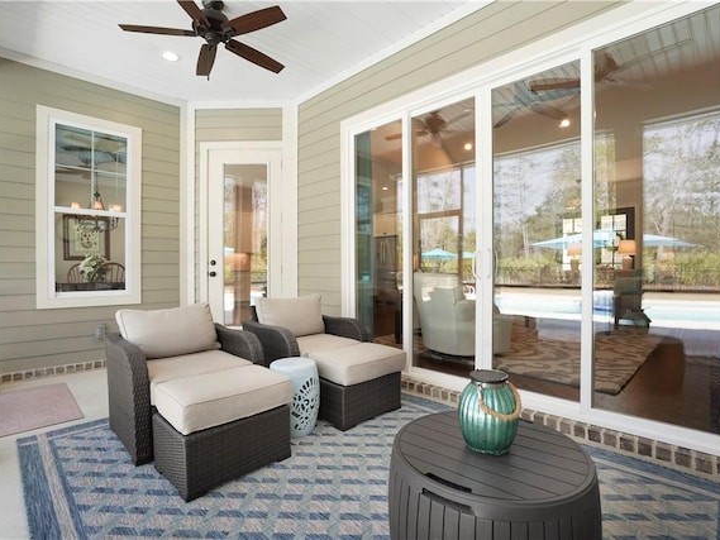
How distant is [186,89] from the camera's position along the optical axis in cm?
449

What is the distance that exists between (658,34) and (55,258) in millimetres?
5395

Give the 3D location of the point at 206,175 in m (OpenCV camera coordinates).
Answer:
(-1.92, -1.19, 4.79)

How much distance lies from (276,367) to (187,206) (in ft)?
10.2

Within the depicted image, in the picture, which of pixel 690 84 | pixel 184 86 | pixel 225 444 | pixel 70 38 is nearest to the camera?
pixel 225 444

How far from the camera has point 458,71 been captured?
3082 mm

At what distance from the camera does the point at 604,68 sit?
2551mm

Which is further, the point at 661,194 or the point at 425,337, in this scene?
the point at 425,337

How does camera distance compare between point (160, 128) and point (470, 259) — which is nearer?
point (470, 259)

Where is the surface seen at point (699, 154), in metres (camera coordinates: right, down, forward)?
(2.16, -0.73, 2.42)

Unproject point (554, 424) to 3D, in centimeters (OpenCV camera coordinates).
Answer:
(132, 104, 256)

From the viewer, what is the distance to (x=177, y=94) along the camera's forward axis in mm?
4614

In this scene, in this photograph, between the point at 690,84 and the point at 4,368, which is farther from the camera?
the point at 4,368

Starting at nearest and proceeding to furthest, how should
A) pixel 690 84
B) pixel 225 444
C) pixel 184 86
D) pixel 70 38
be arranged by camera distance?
pixel 225 444 < pixel 690 84 < pixel 70 38 < pixel 184 86

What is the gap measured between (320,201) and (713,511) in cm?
392

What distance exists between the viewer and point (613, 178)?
2627 millimetres

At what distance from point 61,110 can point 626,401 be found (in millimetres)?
5651

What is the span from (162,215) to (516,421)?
456cm

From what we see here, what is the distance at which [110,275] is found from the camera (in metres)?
4.31

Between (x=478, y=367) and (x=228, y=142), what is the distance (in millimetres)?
3956

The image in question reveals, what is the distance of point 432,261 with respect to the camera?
11.6ft

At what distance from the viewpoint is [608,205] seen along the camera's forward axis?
8.36 ft

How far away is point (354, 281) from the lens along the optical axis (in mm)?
4094
